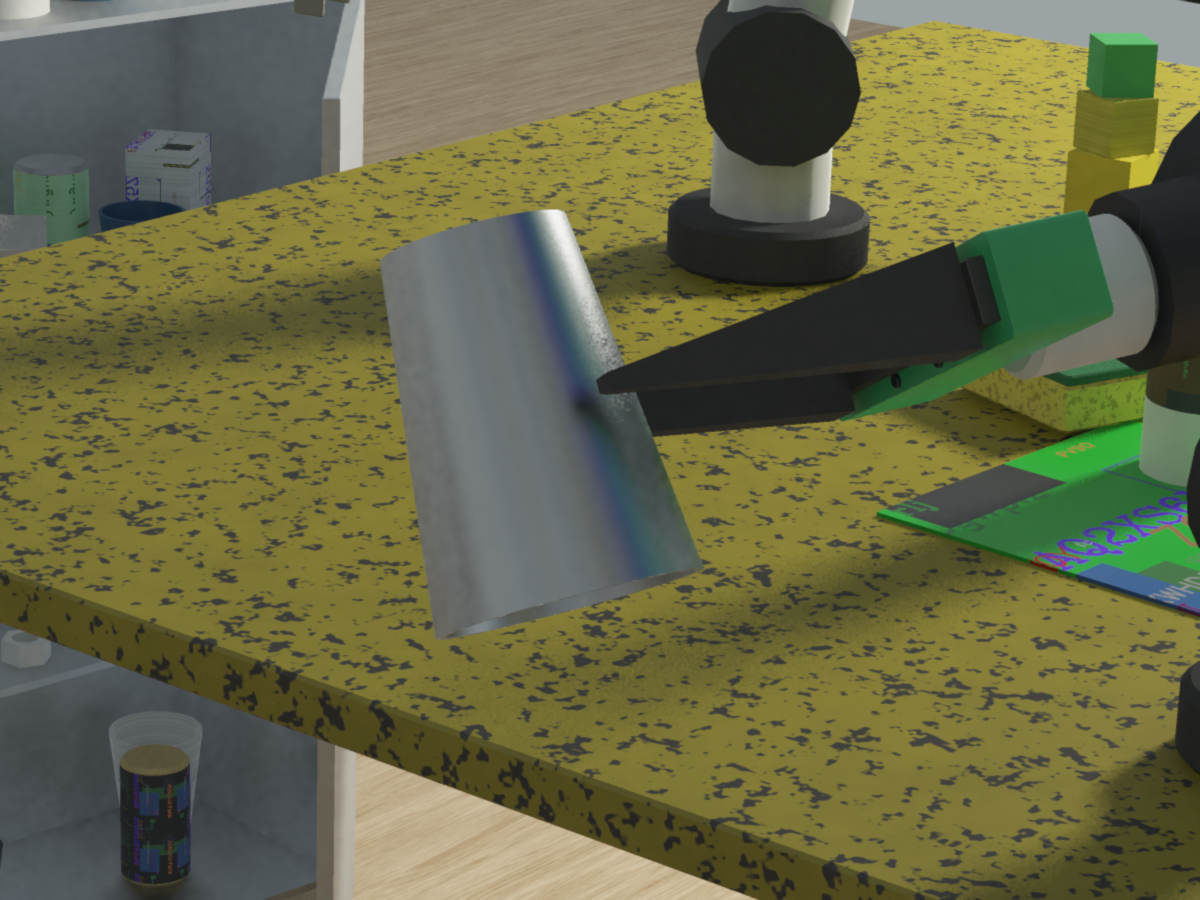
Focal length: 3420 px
Q: Check whether the cup @ x=522, y=430 lies at a greater depth than point x=264, y=142.
A: Nope
Q: Depth reading at the block @ x=1121, y=65? (in feet)
A: 7.1
Q: Estimate, in the real 3D scene, the distance from point x=264, y=142 to the block @ x=1121, y=65. (in feet)
A: 3.8
Q: Please report the distance between the lens and the cube @ x=1115, y=125. (in feet)
A: 7.1
Q: How far does point x=751, y=134 lie from the point of view of this shot? (in feet)
A: 6.9
